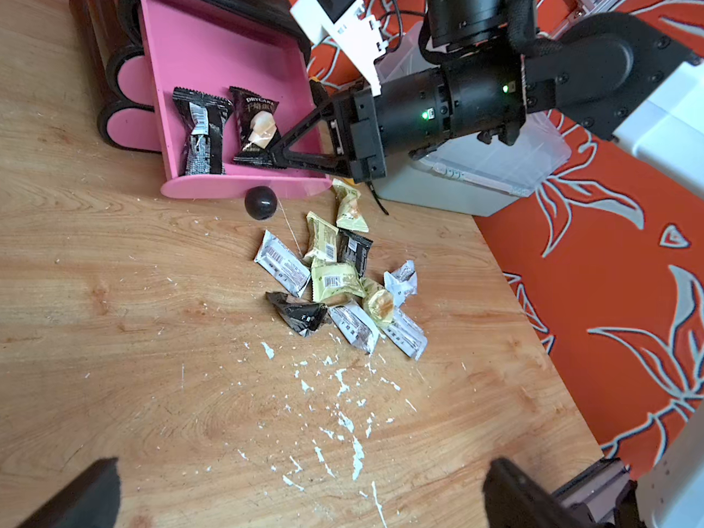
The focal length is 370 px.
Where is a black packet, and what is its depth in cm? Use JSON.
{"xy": [206, 111], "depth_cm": 30.8}
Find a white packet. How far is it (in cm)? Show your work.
Position in the image: (279, 261)
Edge pixels: (261, 244), (306, 286)
Apparent span = √((306 − 261)² + (286 − 244)²) = 62 px
Actual span ≈ 7.1 cm
Distance from the camera = focal length × actual span ÷ apparent span = 370 × 7.1 ÷ 62 = 42.4 cm
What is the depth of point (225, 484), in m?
0.295
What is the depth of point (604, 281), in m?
0.690
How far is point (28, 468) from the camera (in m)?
0.238
